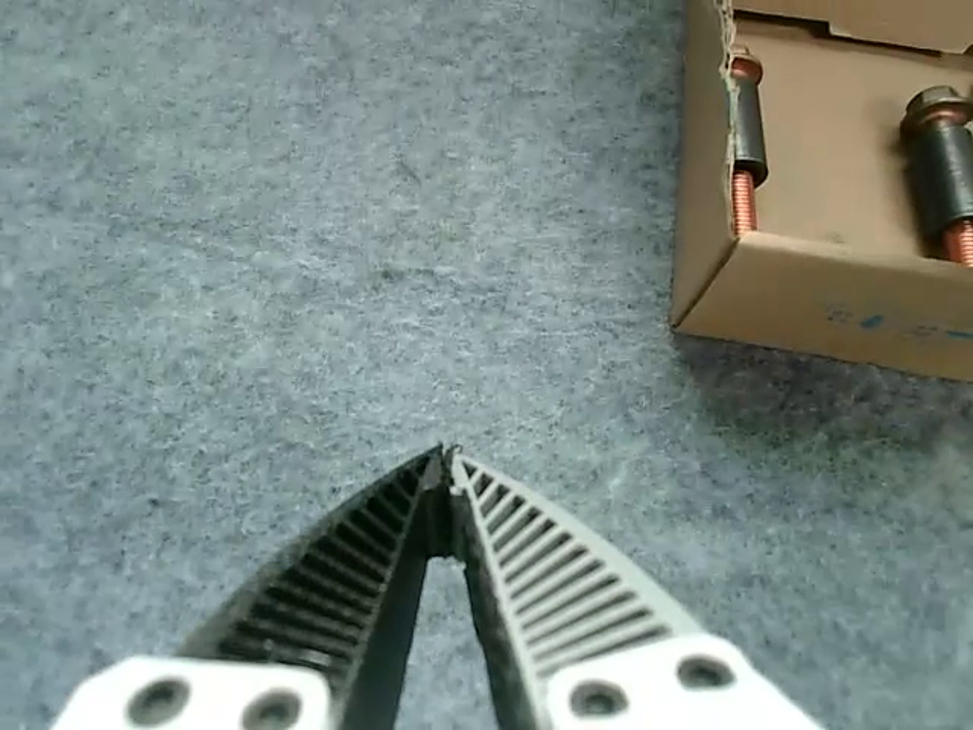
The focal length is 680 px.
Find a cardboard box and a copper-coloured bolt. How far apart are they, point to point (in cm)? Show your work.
Cardboard box: pixel (839, 277), depth ≈ 16.5 cm
Copper-coloured bolt: pixel (937, 137), depth ≈ 21.9 cm
Difference in the image plane ≈ 7.9 cm
Depth difference = 21.9 - 16.5 = 5.4 cm
Distance = √(difference in the image plane² + depth difference²) = √(7.9² + 5.4²) = 9.6 cm
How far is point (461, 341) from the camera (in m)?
0.202
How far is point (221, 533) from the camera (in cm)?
17.8
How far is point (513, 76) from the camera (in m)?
0.241
